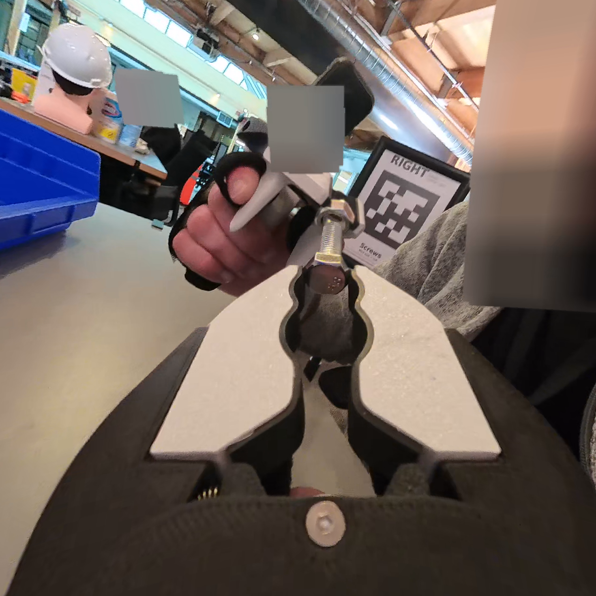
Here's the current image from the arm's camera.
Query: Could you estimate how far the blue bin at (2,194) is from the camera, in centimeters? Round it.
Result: 43 centimeters
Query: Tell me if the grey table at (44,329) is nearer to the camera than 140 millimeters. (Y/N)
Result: N
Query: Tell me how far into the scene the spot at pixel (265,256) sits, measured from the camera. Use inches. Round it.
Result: 9 inches
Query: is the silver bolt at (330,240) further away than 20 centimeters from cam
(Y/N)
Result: N
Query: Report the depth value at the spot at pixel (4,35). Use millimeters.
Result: 5397 millimeters
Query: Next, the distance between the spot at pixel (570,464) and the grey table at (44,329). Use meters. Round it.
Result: 0.31 meters
